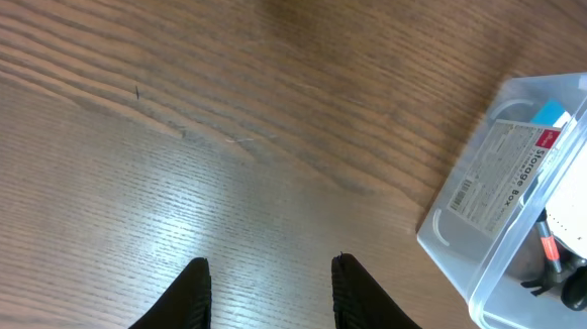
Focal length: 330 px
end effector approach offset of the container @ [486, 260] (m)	0.085
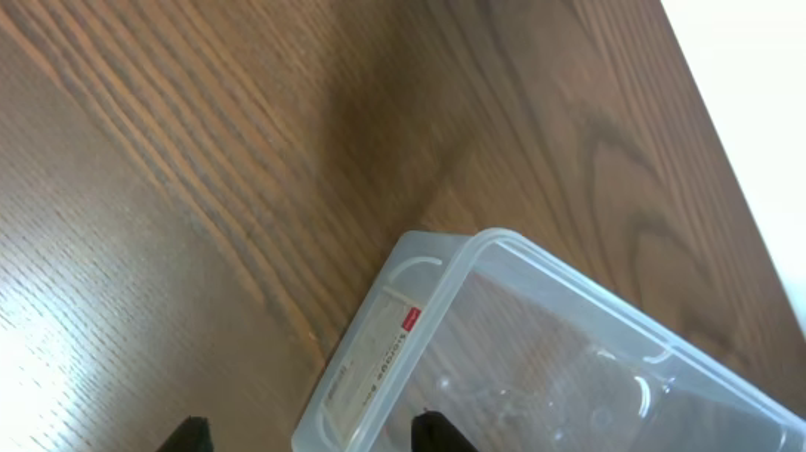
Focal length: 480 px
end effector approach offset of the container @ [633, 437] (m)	0.232
